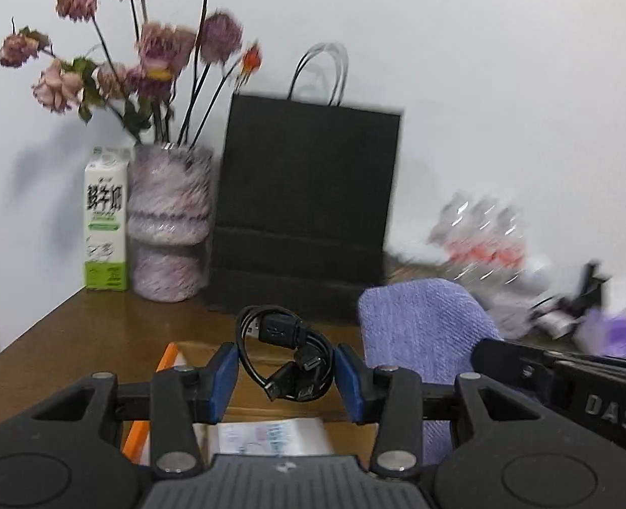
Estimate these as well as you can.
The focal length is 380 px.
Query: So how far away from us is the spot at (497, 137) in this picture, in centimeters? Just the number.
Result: 63.3
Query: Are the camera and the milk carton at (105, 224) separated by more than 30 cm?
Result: yes
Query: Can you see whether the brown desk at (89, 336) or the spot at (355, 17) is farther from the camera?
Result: spot at (355, 17)
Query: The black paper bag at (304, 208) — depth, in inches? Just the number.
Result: 21.0
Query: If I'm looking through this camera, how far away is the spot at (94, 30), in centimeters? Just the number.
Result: 52.5
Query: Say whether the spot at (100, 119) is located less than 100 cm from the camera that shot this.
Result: yes
